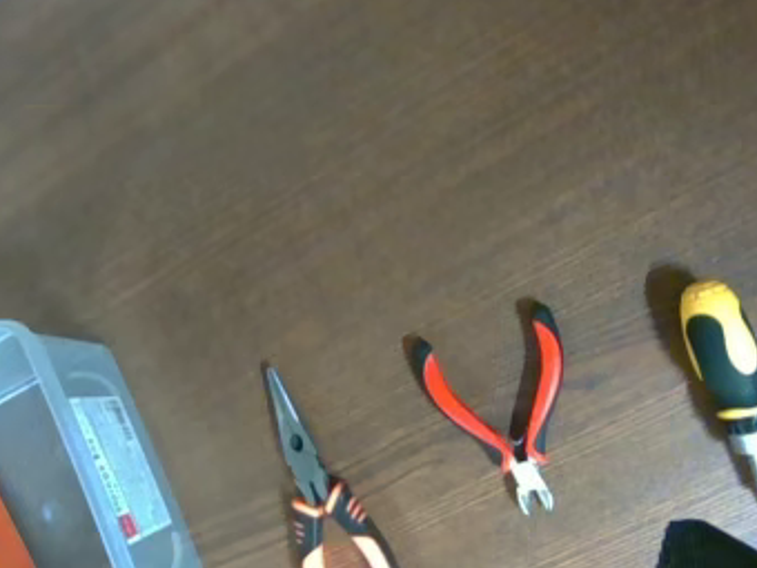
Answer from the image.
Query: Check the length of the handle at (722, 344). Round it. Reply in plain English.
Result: 7 cm.
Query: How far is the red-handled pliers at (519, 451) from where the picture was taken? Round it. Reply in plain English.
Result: About 38 cm from the camera.
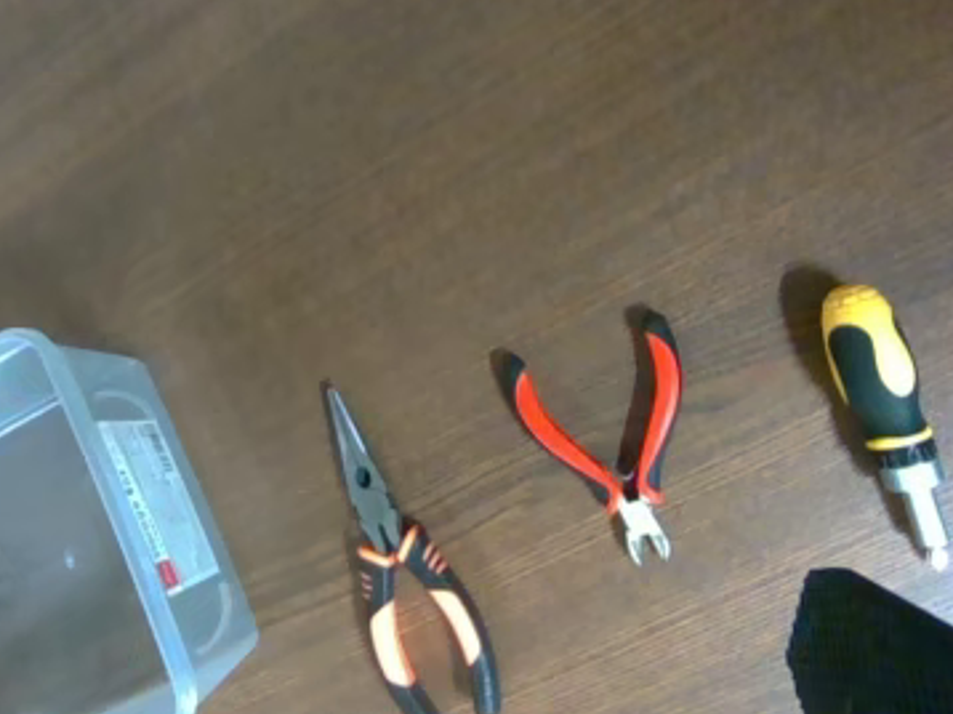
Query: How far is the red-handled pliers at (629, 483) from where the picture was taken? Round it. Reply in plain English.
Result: About 38 cm from the camera.
